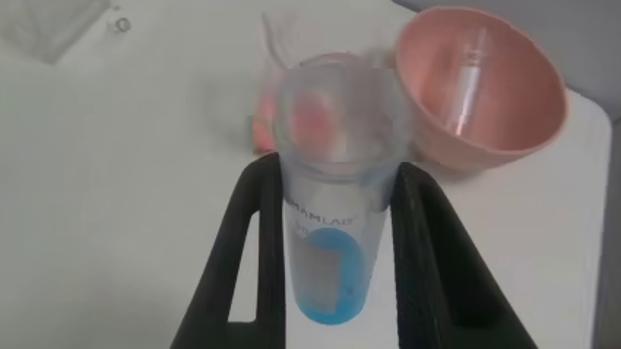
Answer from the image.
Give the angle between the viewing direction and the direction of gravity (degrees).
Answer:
33
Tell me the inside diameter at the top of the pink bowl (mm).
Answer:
142
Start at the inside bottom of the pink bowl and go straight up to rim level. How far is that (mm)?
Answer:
62
